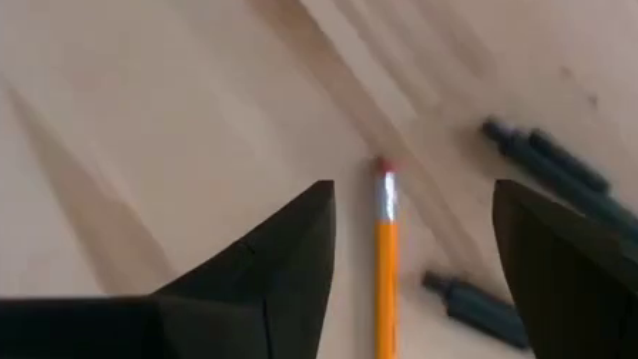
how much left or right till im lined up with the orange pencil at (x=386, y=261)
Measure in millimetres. left: 8
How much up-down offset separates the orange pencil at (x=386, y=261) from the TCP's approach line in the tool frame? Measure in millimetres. down: 41
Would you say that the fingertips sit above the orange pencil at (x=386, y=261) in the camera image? yes
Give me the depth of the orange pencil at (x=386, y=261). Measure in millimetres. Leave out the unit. 150
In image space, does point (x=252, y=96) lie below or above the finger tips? above
